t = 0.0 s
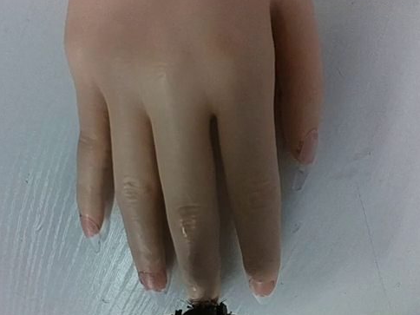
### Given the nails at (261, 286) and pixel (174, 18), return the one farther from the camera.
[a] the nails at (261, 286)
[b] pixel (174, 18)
a

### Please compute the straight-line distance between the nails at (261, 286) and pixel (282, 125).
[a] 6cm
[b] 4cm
a

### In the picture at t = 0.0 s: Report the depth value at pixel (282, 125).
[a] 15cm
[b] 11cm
b

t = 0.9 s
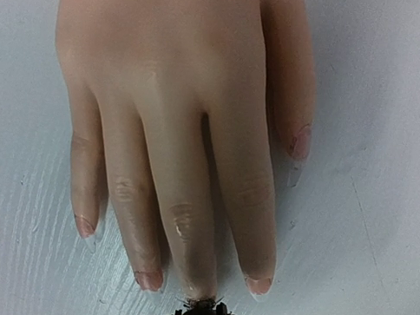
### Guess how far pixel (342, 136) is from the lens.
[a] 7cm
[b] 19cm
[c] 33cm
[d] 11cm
d

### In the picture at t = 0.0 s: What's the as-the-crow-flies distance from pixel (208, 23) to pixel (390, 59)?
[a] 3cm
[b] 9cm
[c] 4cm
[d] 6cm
b

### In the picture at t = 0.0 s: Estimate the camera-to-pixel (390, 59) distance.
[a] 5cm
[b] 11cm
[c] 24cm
b

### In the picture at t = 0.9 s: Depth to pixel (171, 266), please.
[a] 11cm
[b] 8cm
a

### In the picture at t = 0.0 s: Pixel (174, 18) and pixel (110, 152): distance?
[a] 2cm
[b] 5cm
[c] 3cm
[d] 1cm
b

